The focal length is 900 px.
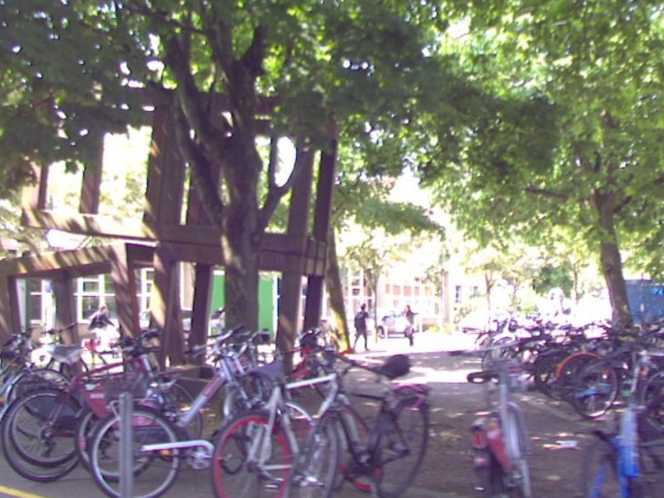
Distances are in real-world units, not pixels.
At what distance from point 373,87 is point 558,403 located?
646cm

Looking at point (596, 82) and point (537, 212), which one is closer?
point (596, 82)

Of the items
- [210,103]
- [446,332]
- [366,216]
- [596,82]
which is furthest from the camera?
[446,332]

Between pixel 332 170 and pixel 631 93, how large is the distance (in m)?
4.77

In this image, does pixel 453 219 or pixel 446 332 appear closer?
pixel 453 219

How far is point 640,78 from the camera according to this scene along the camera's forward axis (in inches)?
485

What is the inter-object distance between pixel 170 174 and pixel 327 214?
284 cm

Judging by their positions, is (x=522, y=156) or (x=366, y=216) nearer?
(x=522, y=156)

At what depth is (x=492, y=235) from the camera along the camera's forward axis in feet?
122

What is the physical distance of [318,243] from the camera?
560 inches

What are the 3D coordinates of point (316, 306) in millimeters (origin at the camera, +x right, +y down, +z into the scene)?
(-255, 914, 14780)

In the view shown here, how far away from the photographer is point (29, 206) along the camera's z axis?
44.4 feet

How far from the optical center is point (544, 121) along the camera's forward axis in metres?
11.5

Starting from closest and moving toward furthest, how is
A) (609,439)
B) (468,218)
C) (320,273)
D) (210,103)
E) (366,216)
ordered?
(609,439)
(210,103)
(320,273)
(366,216)
(468,218)

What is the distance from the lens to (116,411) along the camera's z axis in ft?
22.4

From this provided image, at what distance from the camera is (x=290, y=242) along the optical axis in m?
12.9

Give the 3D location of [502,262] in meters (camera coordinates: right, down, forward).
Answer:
(7.93, 0.62, 41.96)

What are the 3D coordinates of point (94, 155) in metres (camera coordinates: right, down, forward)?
(-1.87, -0.71, 7.12)

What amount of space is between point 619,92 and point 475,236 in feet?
80.0

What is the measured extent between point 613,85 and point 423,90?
20.0 feet

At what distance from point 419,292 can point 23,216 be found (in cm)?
4757

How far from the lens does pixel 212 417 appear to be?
11201 millimetres

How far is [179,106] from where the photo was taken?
34.5 ft
